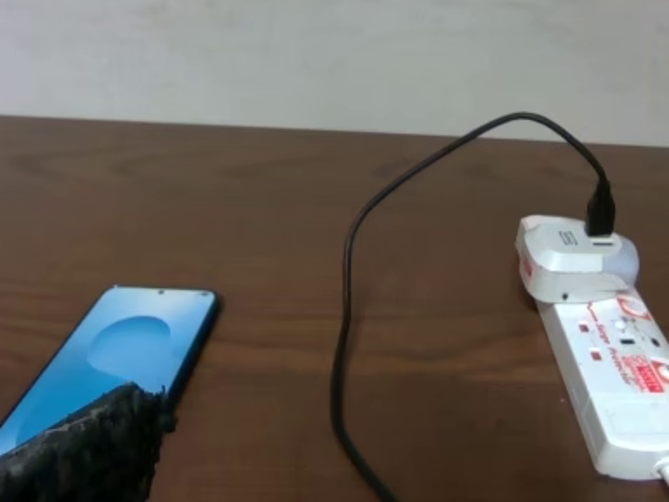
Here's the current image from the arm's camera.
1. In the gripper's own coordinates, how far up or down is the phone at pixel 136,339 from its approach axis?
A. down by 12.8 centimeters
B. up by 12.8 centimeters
A.
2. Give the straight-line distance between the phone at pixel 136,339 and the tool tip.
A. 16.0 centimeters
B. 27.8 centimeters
B.
